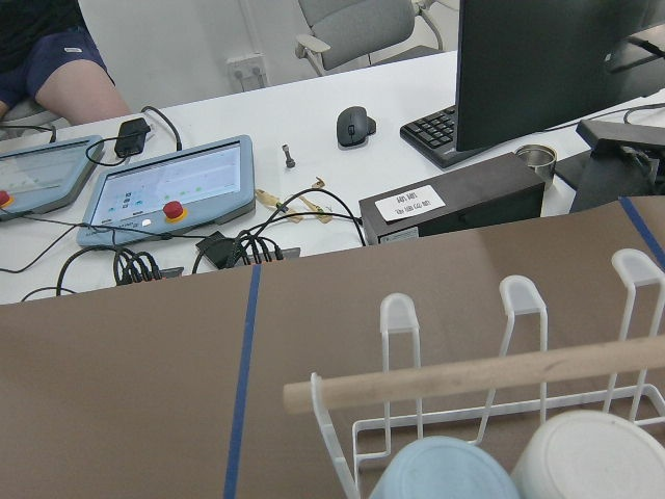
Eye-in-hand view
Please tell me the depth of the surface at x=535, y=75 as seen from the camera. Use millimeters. The surface at x=535, y=75 sits about 521 mm away.
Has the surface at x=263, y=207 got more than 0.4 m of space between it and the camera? Yes
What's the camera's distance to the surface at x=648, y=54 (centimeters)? Close to 54.7 cm.
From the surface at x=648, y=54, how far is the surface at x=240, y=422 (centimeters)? Around 59.1 cm, point to point.
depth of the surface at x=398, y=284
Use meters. It's roughly 0.486 m from the lens.
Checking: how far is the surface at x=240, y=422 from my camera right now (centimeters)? 40.9 cm.
